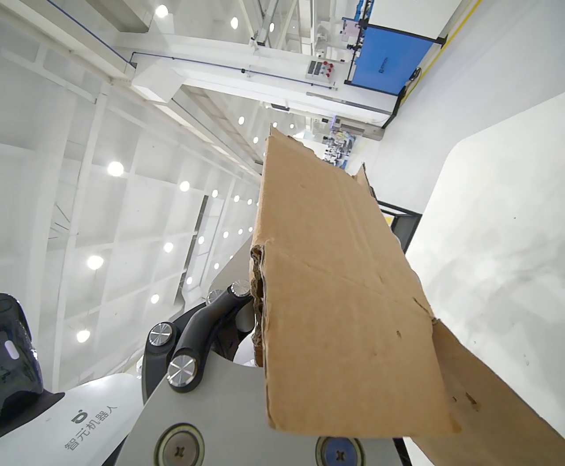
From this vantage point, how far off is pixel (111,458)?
0.26 metres.
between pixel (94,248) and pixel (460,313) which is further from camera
Pixel (94,248).
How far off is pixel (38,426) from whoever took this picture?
0.26 metres.
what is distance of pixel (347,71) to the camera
3.34 metres.
